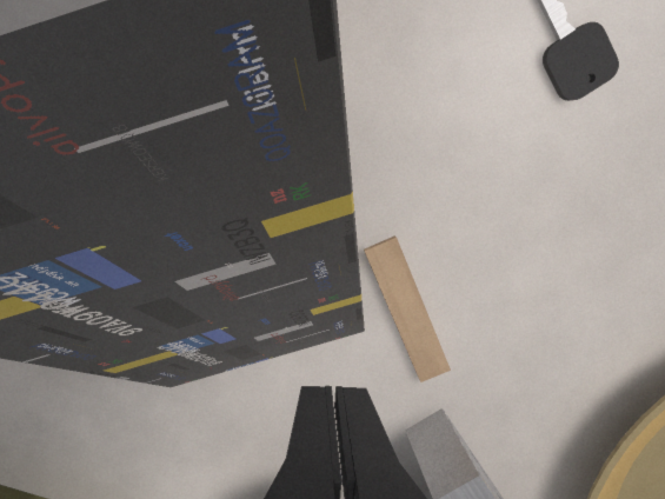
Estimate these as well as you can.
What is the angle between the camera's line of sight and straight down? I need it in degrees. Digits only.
15

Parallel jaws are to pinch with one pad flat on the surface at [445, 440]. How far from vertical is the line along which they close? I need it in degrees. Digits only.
90

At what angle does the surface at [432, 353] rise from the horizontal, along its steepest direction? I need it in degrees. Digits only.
0

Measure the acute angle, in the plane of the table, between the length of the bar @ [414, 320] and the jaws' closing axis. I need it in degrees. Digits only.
64

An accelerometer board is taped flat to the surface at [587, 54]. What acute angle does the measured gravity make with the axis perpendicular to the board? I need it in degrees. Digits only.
0

